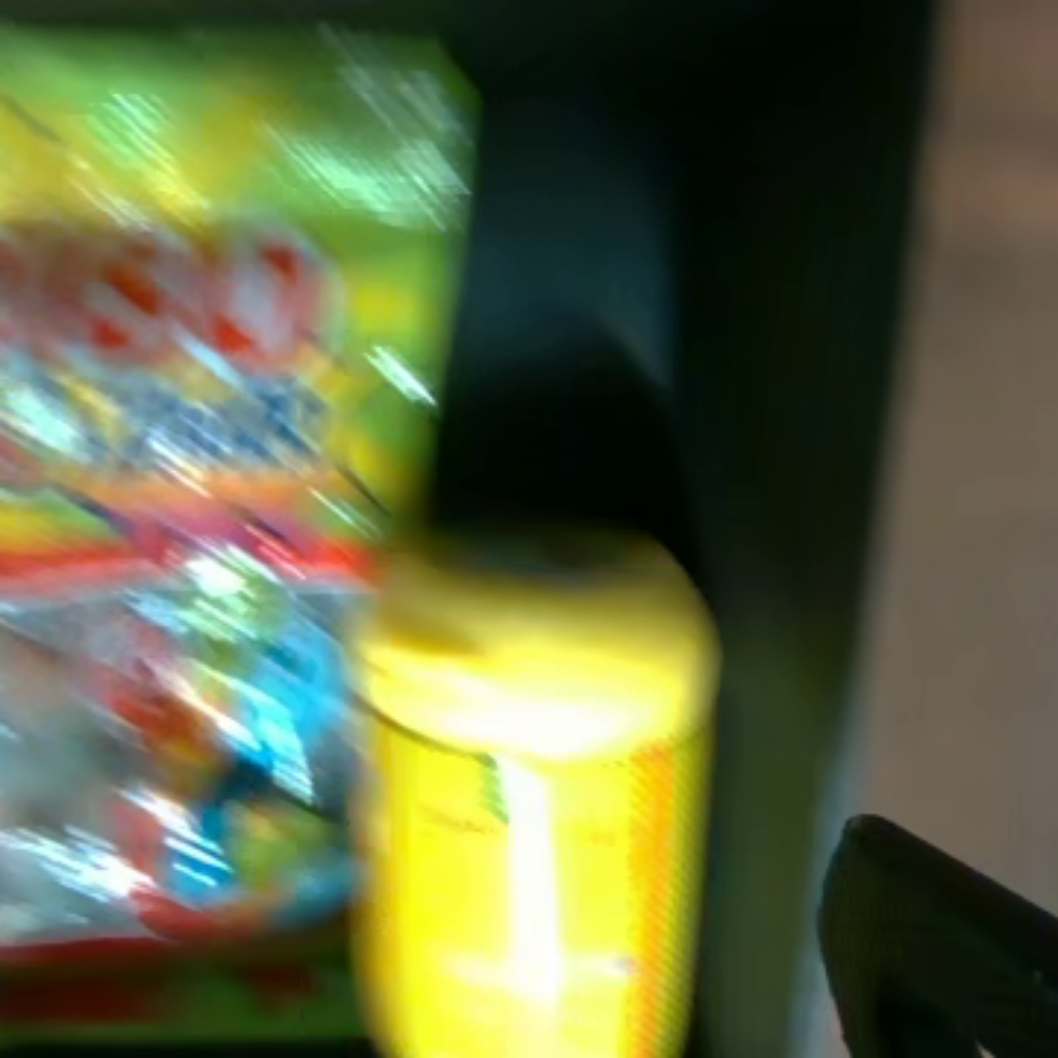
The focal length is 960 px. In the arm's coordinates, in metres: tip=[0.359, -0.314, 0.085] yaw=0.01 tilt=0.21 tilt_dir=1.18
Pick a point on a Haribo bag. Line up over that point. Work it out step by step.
Haribo bag: at (10, 280)
Spot straight below the gripper: (368, 681)
Error right in the image ≈ -0.053 m
Error up in the image ≈ 0.057 m
Image right, in the arm's axes = (cos(yaw), sin(yaw)) = (cos(0.01), sin(0.01)) = (1.000, 0.010)
Image up, in the arm's axes = (-sin(yaw), cos(yaw)) = (-0.010, 1.000)
Move = error right * image right + error up * image up = -0.053 * (1.000, 0.010) + 0.057 * (-0.010, 1.000) = (-0.054, 0.056) m
Goal = tip + move = (0.359, -0.314) + (-0.054, 0.056) = (0.305, -0.258) m
Distance to move = sqrt((-0.054)^2 + 0.056^2) = 0.078 m
Lined up to begin with (within 0.02 m)? 0.078 >= 0.02, so no
